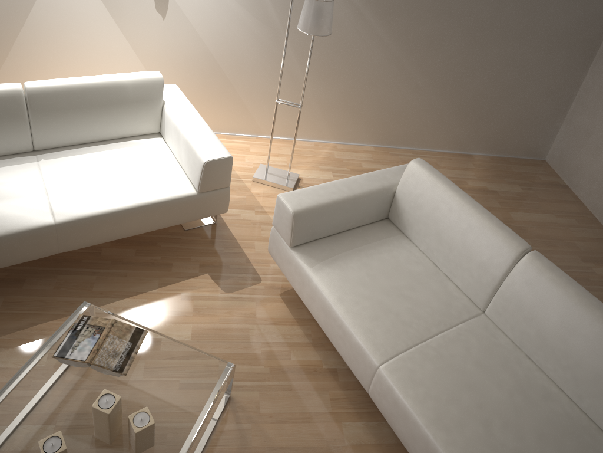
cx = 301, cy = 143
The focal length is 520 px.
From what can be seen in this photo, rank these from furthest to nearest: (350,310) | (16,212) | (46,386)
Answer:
1. (16,212)
2. (350,310)
3. (46,386)

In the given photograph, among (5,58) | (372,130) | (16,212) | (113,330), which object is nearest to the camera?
(113,330)

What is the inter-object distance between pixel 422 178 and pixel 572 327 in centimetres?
92

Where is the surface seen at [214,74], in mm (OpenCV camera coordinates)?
(-627, -496, 3700)

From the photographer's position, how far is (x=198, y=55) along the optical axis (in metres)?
3.61

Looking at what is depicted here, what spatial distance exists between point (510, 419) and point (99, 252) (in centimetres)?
209

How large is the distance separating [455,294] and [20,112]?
2.33 m

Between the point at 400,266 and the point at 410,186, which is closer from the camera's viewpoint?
the point at 400,266

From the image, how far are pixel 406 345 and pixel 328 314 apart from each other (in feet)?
1.16

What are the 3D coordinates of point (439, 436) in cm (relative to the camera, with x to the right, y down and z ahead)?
(48, 102, 180)

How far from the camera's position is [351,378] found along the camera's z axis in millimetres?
2366

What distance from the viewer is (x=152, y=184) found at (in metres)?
2.70

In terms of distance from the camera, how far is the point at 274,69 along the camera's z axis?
3726mm

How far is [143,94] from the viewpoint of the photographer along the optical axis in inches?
117

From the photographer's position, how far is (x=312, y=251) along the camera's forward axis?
2471 millimetres

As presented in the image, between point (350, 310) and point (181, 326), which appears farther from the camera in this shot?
point (181, 326)

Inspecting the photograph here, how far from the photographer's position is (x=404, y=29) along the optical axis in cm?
366

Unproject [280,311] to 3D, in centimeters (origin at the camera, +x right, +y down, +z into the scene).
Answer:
(-11, 85, 263)

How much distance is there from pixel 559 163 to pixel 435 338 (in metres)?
2.73

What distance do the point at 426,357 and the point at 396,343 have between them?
4.8 inches

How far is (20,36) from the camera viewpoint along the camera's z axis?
3.41 meters

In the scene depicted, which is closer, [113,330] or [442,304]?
[113,330]

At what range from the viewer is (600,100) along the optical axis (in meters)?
3.86
